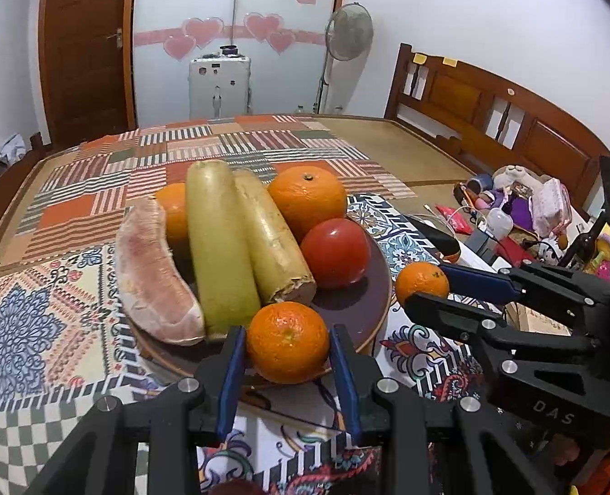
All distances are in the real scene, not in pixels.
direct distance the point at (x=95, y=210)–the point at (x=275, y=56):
179 cm
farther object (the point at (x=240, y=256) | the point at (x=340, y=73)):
the point at (x=340, y=73)
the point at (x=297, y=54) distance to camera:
176 cm
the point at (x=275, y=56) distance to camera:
171 cm
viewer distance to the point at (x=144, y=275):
14 cm
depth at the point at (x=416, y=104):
134 cm
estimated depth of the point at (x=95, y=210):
54 cm
